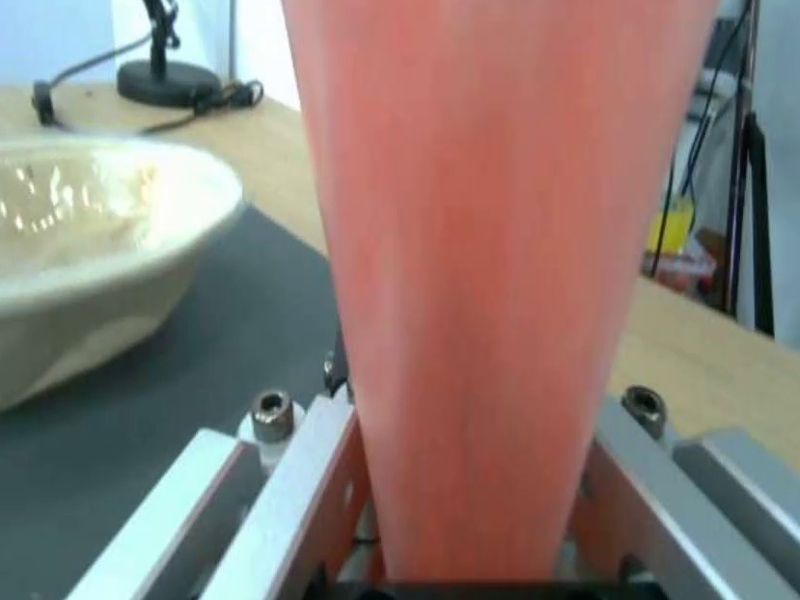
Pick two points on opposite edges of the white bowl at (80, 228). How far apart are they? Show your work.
Actual size ≈ 12.5 cm
Edges: (80, 137), (80, 371)
Apparent size = 371 − 137 = 234 px
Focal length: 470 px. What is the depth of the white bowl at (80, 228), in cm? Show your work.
Depth = focal length × actual size ÷ apparent size = 470 × 12.5 ÷ 234 = 25.1 cm
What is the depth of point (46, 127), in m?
0.522
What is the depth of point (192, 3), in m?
0.875
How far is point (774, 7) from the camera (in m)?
1.885
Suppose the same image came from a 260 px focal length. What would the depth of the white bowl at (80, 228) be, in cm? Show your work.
Depth = focal length × actual size ÷ apparent size = 260 × 12.5 ÷ 234 = 13.9 cm
